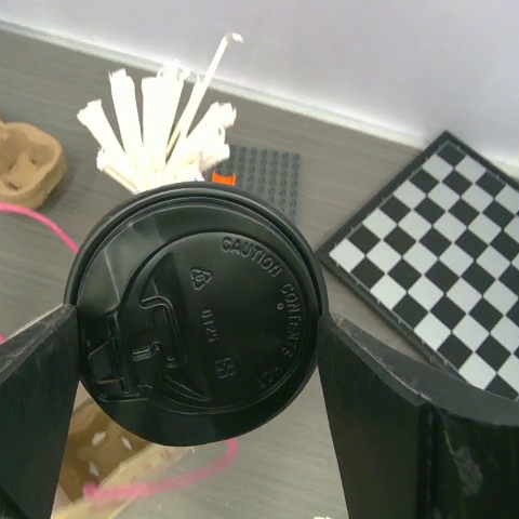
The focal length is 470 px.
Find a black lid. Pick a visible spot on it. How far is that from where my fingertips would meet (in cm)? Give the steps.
Where the fingertips would meet: at (200, 322), depth ≈ 14.9 cm
Black lid: at (197, 292), depth ≈ 14.4 cm
Forward = object depth − fingertip depth = 14.4 − 14.9 = -0.5 cm
Right of the fingertips ≈ -0.1 cm
Down from the fingertips ≈ -1.0 cm
Distance = √(forward² + right² + down²) = √((-0.5)² + (-0.1)² + (-1.0)²) = 1.1 cm
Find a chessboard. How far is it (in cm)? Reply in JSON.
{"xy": [483, 276], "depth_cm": 62.7}
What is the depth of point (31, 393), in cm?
10.4
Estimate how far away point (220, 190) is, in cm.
14.3
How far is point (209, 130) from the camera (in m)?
0.459
